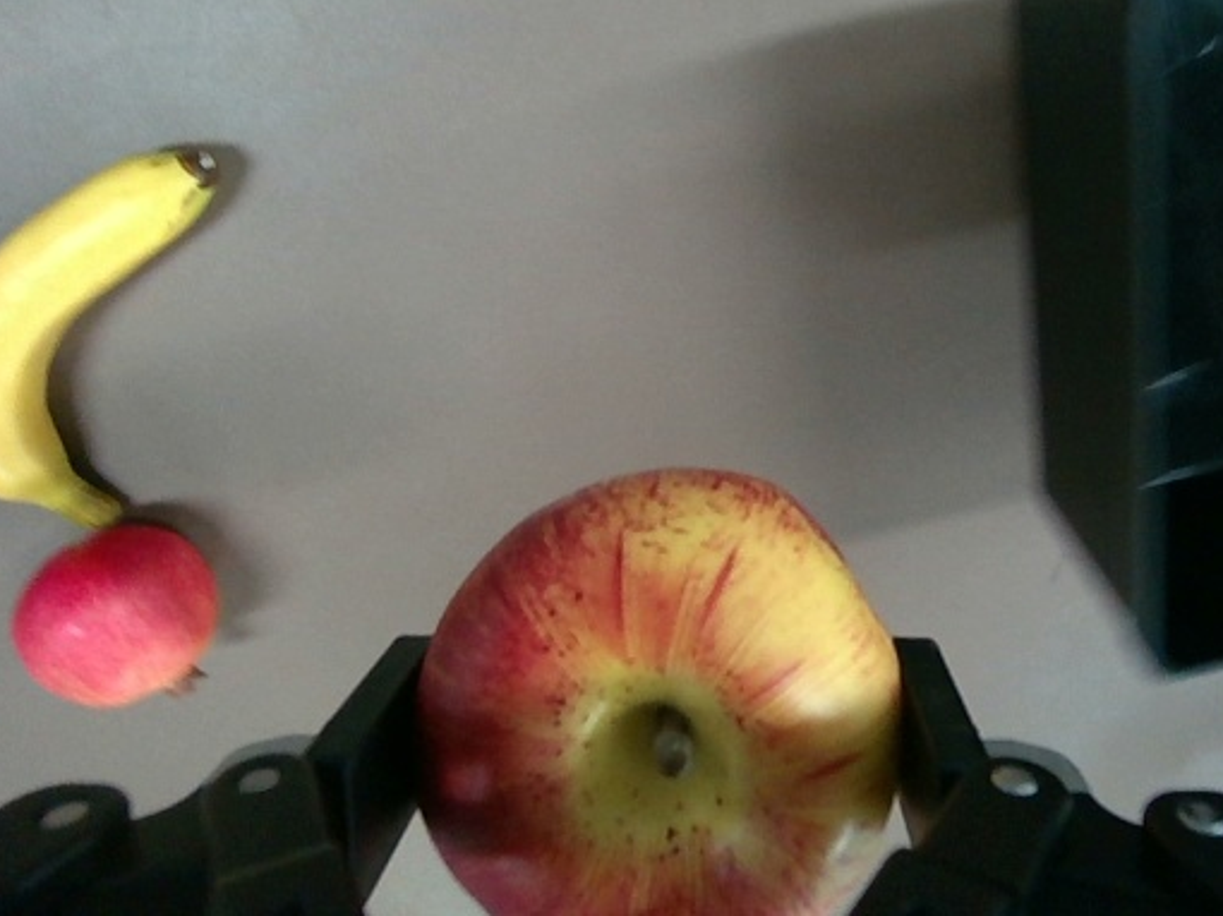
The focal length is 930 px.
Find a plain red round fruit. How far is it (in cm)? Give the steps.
Pixel: (118, 612)
Edge pixels: (90, 536), (143, 695)
Apparent size = √((143 - 90)² + (695 - 536)²) = 168 px
True size ≈ 7.5 cm
Distance = focal length × true size / apparent size = 930 × 7.5 / 168 = 41.5 cm
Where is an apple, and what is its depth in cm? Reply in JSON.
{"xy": [665, 691], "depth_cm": 12.3}
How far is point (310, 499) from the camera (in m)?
0.455
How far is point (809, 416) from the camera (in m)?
0.472
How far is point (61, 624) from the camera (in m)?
0.394
